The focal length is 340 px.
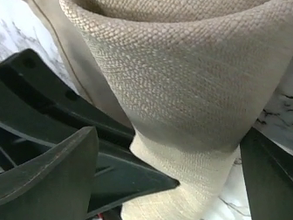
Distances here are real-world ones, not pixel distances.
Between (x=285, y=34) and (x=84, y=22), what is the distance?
0.050 m

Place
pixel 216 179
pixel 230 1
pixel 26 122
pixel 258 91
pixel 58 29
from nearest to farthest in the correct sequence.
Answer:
pixel 230 1 < pixel 258 91 < pixel 216 179 < pixel 26 122 < pixel 58 29

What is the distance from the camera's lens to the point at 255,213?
12.0cm

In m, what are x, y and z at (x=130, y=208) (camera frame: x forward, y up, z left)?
(0.230, -0.064, 0.010)

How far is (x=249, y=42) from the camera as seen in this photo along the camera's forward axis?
82 millimetres

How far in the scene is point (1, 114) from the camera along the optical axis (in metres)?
0.193

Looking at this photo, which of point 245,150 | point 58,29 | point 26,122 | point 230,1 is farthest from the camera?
point 58,29

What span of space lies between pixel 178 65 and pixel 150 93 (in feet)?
0.052

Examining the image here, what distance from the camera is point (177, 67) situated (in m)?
0.089

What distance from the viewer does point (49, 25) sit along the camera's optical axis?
0.862ft

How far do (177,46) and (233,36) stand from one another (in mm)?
14

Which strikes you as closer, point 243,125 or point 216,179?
point 243,125

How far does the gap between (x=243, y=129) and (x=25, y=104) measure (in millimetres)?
129

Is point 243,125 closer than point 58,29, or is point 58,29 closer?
point 243,125

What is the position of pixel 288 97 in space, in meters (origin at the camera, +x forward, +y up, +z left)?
(0.125, 0.005, -0.054)

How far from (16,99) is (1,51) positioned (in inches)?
12.05

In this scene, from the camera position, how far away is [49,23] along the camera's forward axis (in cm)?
26.1

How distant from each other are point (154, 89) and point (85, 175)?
0.175ft

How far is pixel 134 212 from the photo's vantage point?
0.228m

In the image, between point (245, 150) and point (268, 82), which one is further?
point (245, 150)

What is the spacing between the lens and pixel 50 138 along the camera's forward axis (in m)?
0.195

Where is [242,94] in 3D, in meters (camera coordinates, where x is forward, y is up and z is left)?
(0.102, 0.005, -0.029)

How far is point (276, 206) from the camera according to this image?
9.3 cm
